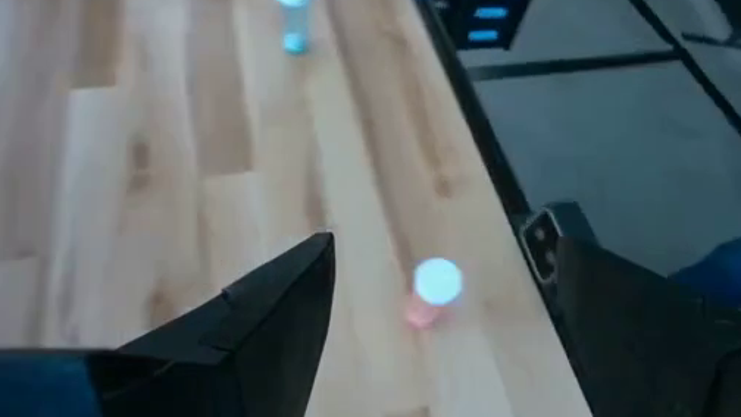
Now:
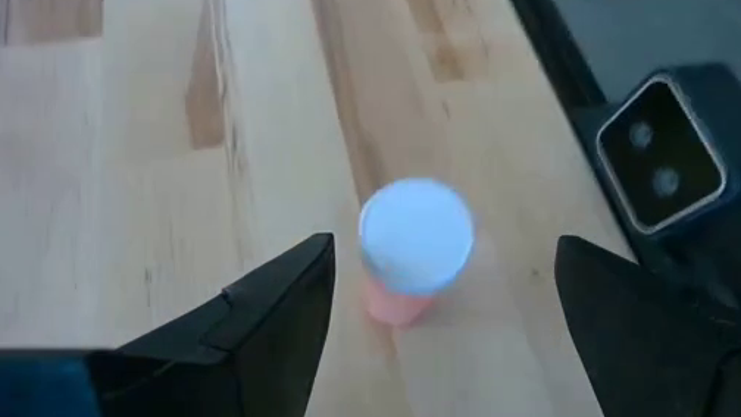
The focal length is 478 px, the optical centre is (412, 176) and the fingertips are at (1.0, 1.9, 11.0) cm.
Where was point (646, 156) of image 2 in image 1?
[542, 244]
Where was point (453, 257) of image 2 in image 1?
[454, 290]
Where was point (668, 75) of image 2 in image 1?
[549, 209]
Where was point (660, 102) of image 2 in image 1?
[547, 221]
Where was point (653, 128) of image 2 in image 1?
[544, 232]
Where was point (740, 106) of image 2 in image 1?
[583, 225]
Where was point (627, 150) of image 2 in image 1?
[534, 240]
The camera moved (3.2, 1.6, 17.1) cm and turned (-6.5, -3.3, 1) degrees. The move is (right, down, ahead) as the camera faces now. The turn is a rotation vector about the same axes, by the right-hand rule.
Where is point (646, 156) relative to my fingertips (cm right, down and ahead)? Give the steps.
Same point in image 1: (542, 244)
Lens distortion: small
Corrected for the turn = (542, 244) rotated by (6.5, 3.3, -1) degrees = (571, 187)
Parallax in x = 571 - 646 = -75 px
Pixels from centre = 571 - 412 = 159 px
Depth = (focal length * move right - pixels from centre * move ahead) / parallax = (478 * 3.2 - 159 * 17.1) / (-75) = (1529.6 - 2718.9) / (-75) = -1189.3 / (-75) = 15.9 cm
Right of the camera = (x - centre x) * depth / focal length = (646 - 412) * 15.9 / 478 = 7.8 cm
Down from the camera = (y - centre y) * depth / focal length = (156 - 176) * 15.9 / 478 = -0.7 cm
Offset = (right, down, depth) - fingertips = (7.8, -0.7, 15.9) - (1.0, 1.9, 11.0) = (6.8, -2.6, 4.9) cm
Is that point where the fingertips would close? no
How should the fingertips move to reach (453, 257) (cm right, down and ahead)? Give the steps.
Same point in image 1: (454, 290)
Lens distortion: small
Corrected for the turn = (454, 290) rotated by (6.5, 3.3, -1) degrees = (482, 234)
Parallax in x = 482 - 453 = 29 px
Pixels from centre = 482 - 412 = 70 px
Depth = (focal length * move right - pixels from centre * move ahead) / parallax = (478 * 3.2 - 70 * 17.1) / 29 = (1529.6 - 1197) / 29 = 332.6 / 29 = 11.5 cm
Right of the camera = (x - centre x) * depth / focal length = (453 - 412) * 11.5 / 478 = 1.0 cm
Down from the camera = (y - centre y) * depth / focal length = (257 - 176) * 11.5 / 478 = 1.9 cm
Offset = (right, down, depth) - fingertips = (1.0, 1.9, 11.5) - (1.0, 1.9, 11.0) = (0.0, 0.0, 0.5) cm
Is that point where the fingertips would close? yes
